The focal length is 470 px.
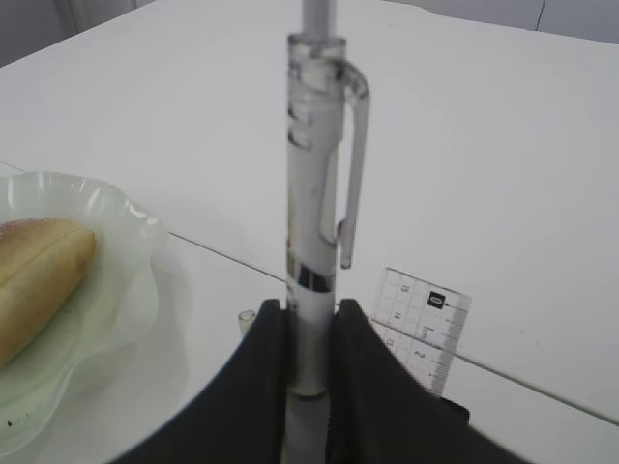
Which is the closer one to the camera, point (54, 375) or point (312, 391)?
point (312, 391)

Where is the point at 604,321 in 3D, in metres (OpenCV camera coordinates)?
(0.192, 0.071, 0.312)

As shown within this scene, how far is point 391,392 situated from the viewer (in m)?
0.077

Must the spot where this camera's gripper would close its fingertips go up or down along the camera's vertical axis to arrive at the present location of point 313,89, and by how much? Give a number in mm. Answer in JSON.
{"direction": "up", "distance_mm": 50}

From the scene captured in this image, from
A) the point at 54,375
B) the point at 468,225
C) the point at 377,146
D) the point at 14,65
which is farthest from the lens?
the point at 14,65

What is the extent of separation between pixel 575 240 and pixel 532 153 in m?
0.121

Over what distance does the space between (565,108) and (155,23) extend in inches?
23.64

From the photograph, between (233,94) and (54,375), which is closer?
(54,375)

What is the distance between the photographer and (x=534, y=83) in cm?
57.0

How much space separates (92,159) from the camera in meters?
0.467

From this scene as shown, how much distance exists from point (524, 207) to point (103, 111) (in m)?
0.449

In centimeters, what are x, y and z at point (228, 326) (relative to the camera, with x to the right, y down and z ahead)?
(-5.5, 7.5, 31.4)

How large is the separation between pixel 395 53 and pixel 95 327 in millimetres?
511

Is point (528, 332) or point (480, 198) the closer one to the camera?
point (528, 332)

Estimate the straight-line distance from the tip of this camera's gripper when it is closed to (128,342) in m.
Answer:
0.177

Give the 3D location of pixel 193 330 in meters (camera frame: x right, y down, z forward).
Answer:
(-0.077, 0.077, 0.312)

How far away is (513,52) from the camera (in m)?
0.637

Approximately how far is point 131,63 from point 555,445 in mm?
625

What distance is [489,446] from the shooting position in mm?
62

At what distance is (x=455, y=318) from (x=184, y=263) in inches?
9.65

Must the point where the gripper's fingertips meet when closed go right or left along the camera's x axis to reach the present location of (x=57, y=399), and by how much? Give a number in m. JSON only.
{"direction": "left", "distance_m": 0.118}

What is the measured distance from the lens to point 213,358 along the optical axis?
296 mm

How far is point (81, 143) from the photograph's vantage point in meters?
0.489

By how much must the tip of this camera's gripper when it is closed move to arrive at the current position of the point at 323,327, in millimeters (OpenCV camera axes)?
(4, 1, -13)

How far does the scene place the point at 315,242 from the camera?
0.103 m

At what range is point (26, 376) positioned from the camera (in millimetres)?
285

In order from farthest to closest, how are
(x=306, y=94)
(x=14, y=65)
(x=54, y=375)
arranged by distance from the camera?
1. (x=14, y=65)
2. (x=54, y=375)
3. (x=306, y=94)
